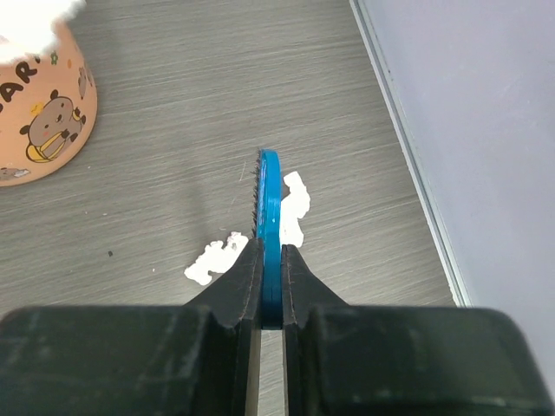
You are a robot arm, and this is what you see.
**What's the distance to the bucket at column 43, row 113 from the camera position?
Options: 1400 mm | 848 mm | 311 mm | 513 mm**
311 mm

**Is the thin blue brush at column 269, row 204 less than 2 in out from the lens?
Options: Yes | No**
No

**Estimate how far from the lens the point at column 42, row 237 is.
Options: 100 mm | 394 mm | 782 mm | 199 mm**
394 mm

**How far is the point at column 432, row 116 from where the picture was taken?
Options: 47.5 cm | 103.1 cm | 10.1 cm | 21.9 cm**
47.5 cm

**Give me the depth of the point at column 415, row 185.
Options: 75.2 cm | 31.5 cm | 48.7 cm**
48.7 cm

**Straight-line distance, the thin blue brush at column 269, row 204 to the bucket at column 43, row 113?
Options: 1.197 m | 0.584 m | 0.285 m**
0.285 m

